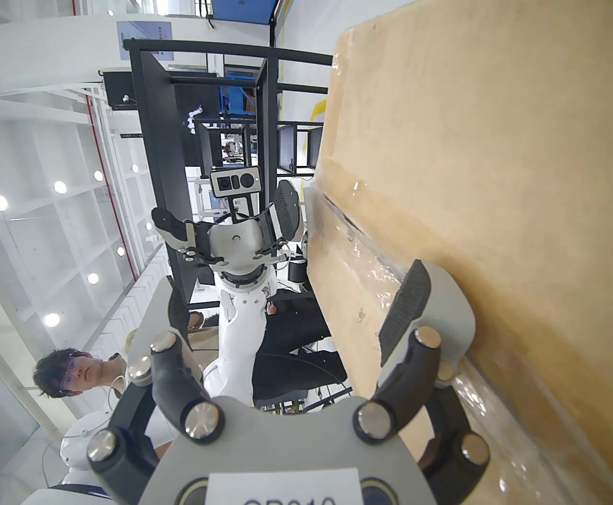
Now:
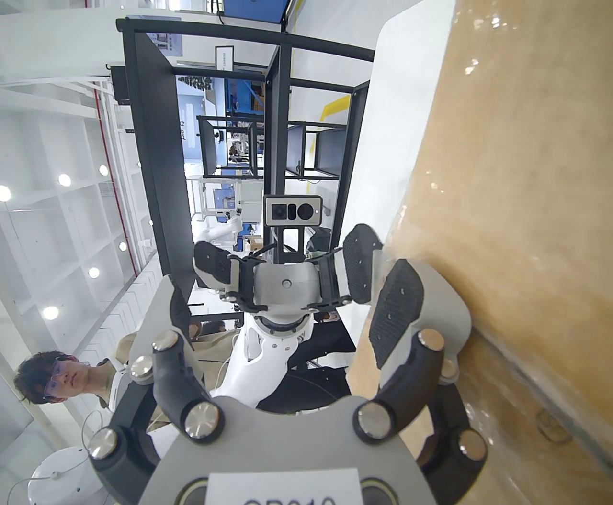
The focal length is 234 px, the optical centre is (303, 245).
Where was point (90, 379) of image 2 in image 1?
[102, 373]
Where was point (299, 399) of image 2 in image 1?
[299, 377]
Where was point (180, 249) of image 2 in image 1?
hidden
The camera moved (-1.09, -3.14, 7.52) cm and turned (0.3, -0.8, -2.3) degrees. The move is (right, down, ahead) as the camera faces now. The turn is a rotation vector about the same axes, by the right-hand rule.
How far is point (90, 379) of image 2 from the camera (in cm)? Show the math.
Match in image 1: (102, 373)
Lens distortion: too large to triangulate
Depth ≈ 81.8 cm
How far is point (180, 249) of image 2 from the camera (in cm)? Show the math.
Match in image 1: hidden, so can't triangulate
Depth ≈ 70.5 cm
